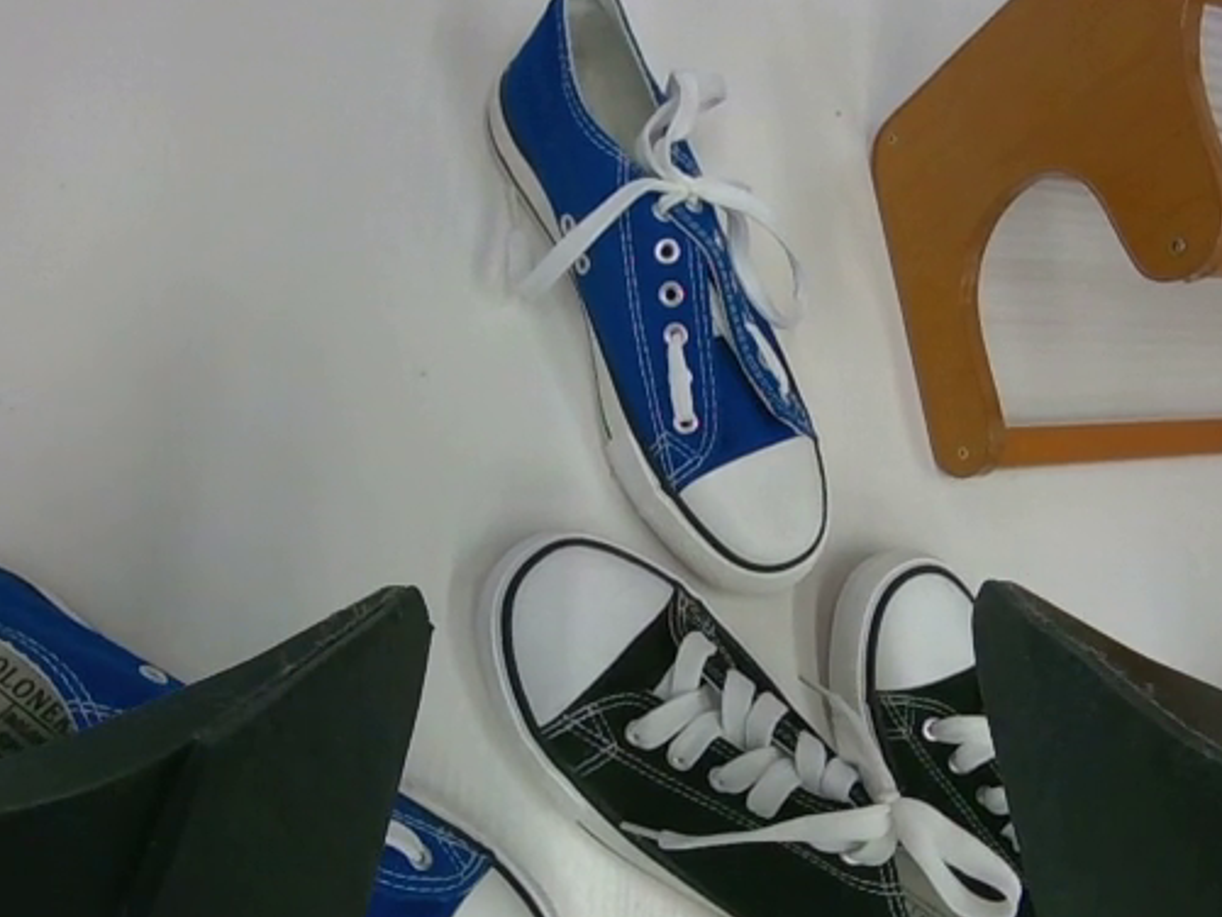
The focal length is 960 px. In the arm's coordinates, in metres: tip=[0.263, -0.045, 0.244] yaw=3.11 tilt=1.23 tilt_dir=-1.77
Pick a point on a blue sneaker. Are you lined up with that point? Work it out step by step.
Blue sneaker: pixel (713, 447)
Spot straight below the gripper: (445, 718)
Error right in the picture ≈ 0.088 m
Error up in the picture ≈ 0.103 m
Picture right, in the arm's axes = (cos(yaw), sin(yaw)) = (cos(3.11), sin(3.11)) = (-1.000, 0.032)
Picture up, in the arm's axes = (-sin(yaw), cos(yaw)) = (-0.032, -1.000)
Move = error right * picture right + error up * picture up = 0.088 * (-1.000, 0.032) + 0.103 * (-0.032, -1.000) = (-0.091, -0.100) m
Target = tip + move = (0.263, -0.045) + (-0.091, -0.100) = (0.172, -0.145) m
Distance to move = sqrt((-0.091)^2 + (-0.100)^2) = 0.135 m
Lined up (within 0.02 m)? 0.135 >= 0.02, so no
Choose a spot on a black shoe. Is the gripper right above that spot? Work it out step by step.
Black shoe: pixel (664, 735)
Spot straight below the gripper: (445, 718)
Error right in the picture ≈ 0.065 m
Error up in the picture ≈ -0.007 m
Picture right, in the arm's axes = (cos(yaw), sin(yaw)) = (cos(3.11), sin(3.11)) = (-1.000, 0.032)
Picture up, in the arm's axes = (-sin(yaw), cos(yaw)) = (-0.032, -1.000)
Move = error right * picture right + error up * picture up = 0.065 * (-1.000, 0.032) + (-0.007) * (-0.032, -1.000) = (-0.065, 0.009) m
Target = tip + move = (0.263, -0.045) + (-0.065, 0.009) = (0.198, -0.036) m
Distance to move = sqrt((-0.065)^2 + 0.009^2) = 0.066 m
Lined up (within 0.02 m)? 0.066 >= 0.02, so no
